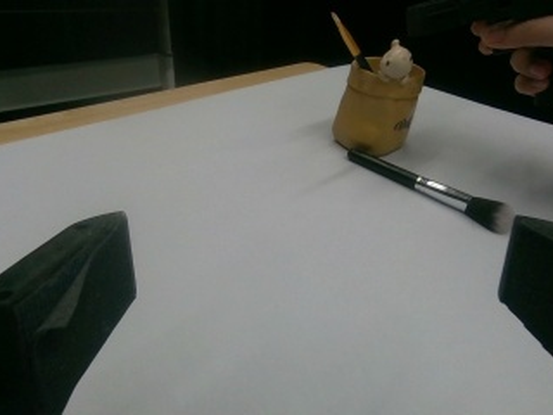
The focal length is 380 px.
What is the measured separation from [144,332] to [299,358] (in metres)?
0.080

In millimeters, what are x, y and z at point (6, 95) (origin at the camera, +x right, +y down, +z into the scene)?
(-1011, -417, 1401)

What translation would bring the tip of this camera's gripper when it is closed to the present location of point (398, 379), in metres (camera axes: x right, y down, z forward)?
(0.050, 0.077, 0.071)

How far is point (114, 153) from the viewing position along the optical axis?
33.9 cm

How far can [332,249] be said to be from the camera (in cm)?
25.8

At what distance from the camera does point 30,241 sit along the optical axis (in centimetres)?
23.8

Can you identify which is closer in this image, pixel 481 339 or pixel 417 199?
pixel 481 339

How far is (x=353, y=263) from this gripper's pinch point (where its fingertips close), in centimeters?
14.4

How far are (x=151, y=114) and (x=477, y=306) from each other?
36.1 cm

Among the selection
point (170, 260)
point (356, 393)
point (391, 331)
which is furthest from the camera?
point (170, 260)

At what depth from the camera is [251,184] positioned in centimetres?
31.7

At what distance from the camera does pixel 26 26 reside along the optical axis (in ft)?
4.423

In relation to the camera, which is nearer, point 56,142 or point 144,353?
point 144,353

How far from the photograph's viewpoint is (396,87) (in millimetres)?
334

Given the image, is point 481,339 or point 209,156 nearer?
point 481,339

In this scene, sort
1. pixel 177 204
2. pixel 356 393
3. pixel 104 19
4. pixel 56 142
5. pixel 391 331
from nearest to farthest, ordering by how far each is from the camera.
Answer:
pixel 356 393 → pixel 391 331 → pixel 177 204 → pixel 56 142 → pixel 104 19

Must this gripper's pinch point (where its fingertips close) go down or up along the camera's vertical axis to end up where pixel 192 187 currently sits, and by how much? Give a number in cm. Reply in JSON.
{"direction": "up", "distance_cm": 2.4}

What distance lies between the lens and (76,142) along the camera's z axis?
0.348 m

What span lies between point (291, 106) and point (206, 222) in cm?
25.4

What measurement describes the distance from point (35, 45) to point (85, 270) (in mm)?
1693

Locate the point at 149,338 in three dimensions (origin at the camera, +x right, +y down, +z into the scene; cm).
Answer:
(-6.4, 6.6, 19.0)

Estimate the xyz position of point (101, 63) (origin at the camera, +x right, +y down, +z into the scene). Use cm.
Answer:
(-73.3, -60.4, 156.7)

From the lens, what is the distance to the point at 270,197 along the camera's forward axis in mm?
302

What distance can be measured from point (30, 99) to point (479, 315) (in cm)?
171.5

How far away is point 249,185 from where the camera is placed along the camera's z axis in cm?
31.5

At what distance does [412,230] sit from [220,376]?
178 millimetres

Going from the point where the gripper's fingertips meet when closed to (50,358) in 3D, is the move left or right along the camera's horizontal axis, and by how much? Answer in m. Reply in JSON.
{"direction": "left", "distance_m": 0.046}
